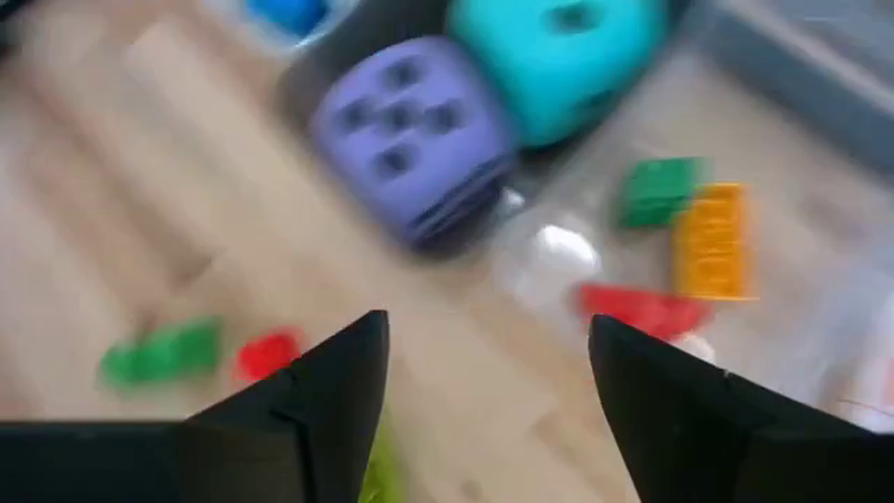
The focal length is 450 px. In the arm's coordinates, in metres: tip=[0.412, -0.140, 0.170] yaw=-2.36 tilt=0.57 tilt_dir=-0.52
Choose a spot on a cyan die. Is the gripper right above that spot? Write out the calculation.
Cyan die: at (560, 50)
Where the gripper would land: (514, 335)
Gap right in the image: about 0.028 m
Gap up in the image: about 0.133 m
Image right, in the arm's axes = (cos(yaw), sin(yaw)) = (cos(-2.36), sin(-2.36)) = (-0.710, -0.704)
Image up, in the arm's axes = (-sin(yaw), cos(yaw)) = (0.704, -0.710)
Move = gap right * image right + gap up * image up = 0.028 * (-0.710, -0.704) + 0.133 * (0.704, -0.710) = (0.074, -0.114) m
Goal = tip + move = (0.412, -0.140) + (0.074, -0.114) = (0.486, -0.254) m
Length of the move = sqrt(0.074^2 + (-0.114)^2) = 0.136 m
Lined up (within 0.02 m)? 0.136 >= 0.02, so no
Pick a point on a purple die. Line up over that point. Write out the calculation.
Purple die: at (412, 133)
Where the gripper would land: (514, 335)
Gap right in the image: about -0.044 m
Gap up in the image: about 0.096 m
Image right, in the arm's axes = (cos(yaw), sin(yaw)) = (cos(-2.36), sin(-2.36)) = (-0.710, -0.704)
Image up, in the arm's axes = (-sin(yaw), cos(yaw)) = (0.704, -0.710)
Move = gap right * image right + gap up * image up = -0.044 * (-0.710, -0.704) + 0.096 * (0.704, -0.710) = (0.099, -0.037) m
Goal = tip + move = (0.412, -0.140) + (0.099, -0.037) = (0.511, -0.177) m
Length of the move = sqrt(0.099^2 + (-0.037)^2) = 0.106 m
Lined up to begin with (within 0.02 m)? 0.106 >= 0.02, so no
